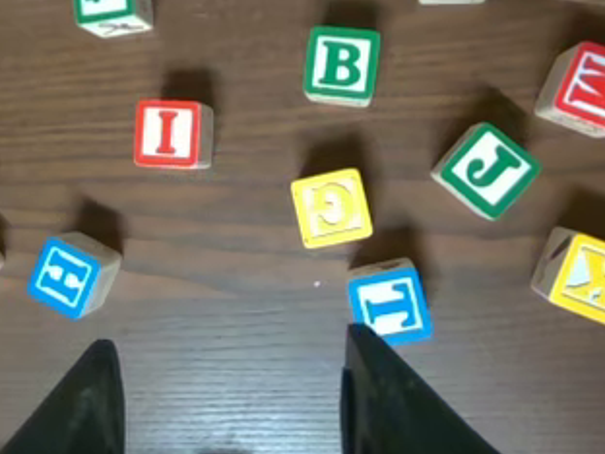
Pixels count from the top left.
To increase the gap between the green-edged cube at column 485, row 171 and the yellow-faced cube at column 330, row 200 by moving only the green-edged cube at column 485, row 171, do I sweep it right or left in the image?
Right

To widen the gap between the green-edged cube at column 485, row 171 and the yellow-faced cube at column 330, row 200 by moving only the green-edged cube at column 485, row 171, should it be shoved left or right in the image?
Right

